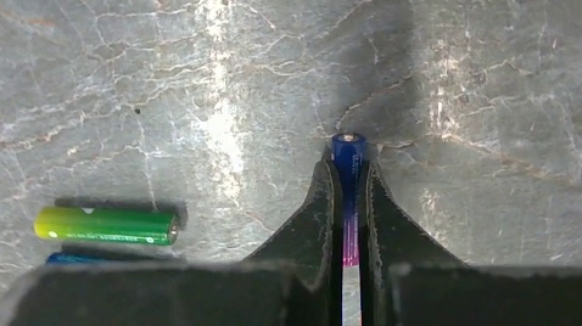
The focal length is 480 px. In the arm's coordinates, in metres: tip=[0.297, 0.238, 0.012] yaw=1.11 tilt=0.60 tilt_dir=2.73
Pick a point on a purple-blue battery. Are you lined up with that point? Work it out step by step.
Purple-blue battery: at (348, 145)
Going straight down, the gripper lands at: (351, 173)
Offset right in the picture ≈ 0.000 m
Offset up in the picture ≈ 0.010 m
Picture right, in the arm's axes = (cos(yaw), sin(yaw)) = (cos(1.11), sin(1.11)) = (0.445, 0.896)
Picture up, in the arm's axes = (-sin(yaw), cos(yaw)) = (-0.896, 0.445)
Move = offset right * picture right + offset up * picture up = 0.000 * (0.445, 0.896) + 0.010 * (-0.896, 0.445) = (-0.009, 0.004) m
Target = tip + move = (0.297, 0.238) + (-0.009, 0.004) = (0.288, 0.242) m
Distance to move = sqrt((-0.009)^2 + 0.004^2) = 0.010 m
Lined up (within 0.02 m)? 0.010 < 0.02, so yes
